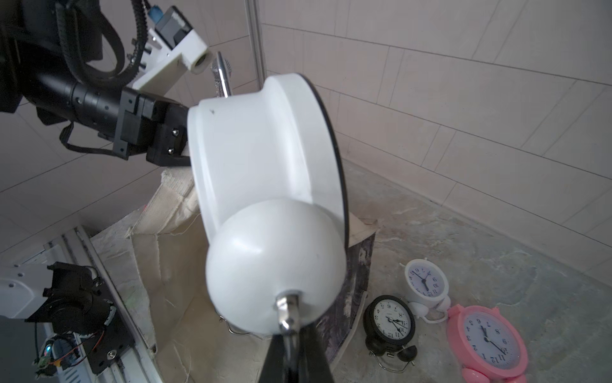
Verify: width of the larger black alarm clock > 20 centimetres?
Nope
